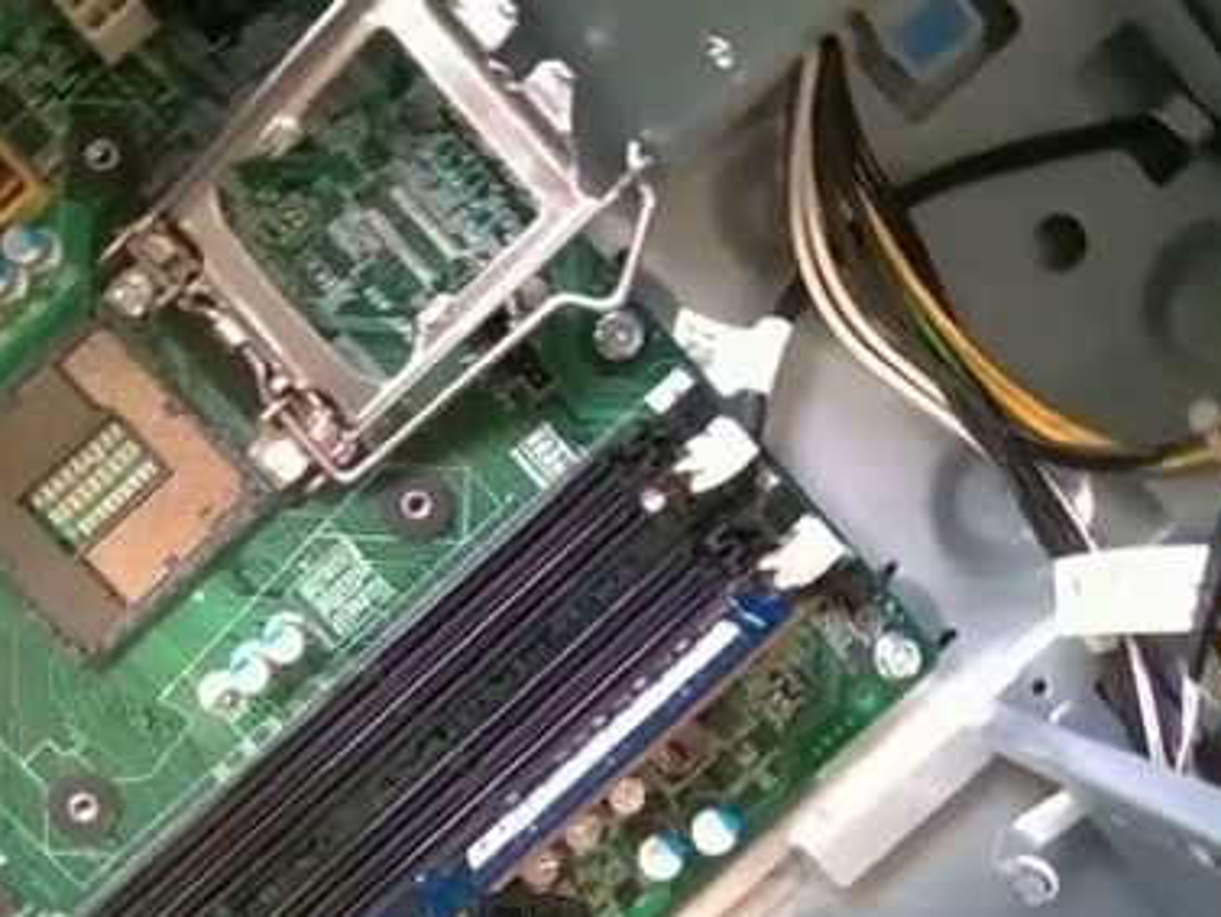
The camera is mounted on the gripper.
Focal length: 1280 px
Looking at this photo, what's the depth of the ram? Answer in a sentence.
I'd say 187 mm.
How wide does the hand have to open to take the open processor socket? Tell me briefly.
Around 39 mm across.
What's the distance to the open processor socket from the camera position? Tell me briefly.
Depth: 206 mm.
